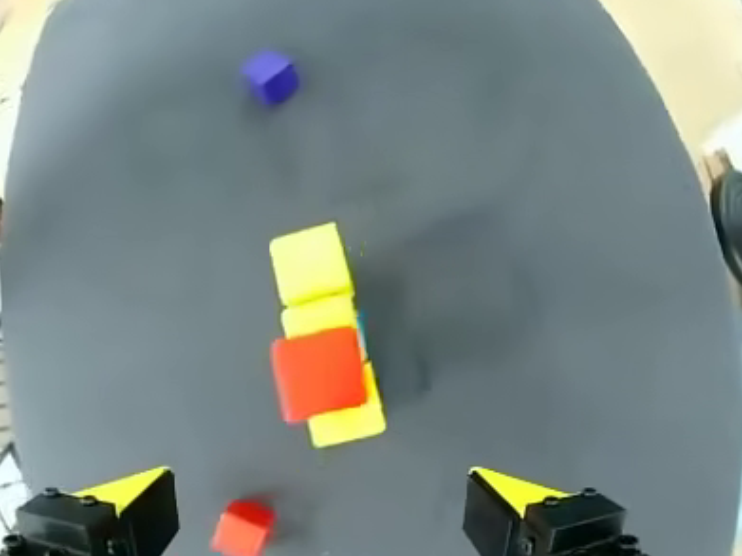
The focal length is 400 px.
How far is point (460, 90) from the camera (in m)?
0.26
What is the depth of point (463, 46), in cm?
25.8
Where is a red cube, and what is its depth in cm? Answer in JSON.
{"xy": [315, 367], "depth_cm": 14.0}
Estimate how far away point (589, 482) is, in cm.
23.0
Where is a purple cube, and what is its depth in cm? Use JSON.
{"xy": [270, 73], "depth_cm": 24.5}
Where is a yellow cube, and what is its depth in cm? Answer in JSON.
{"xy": [308, 257], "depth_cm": 17.1}
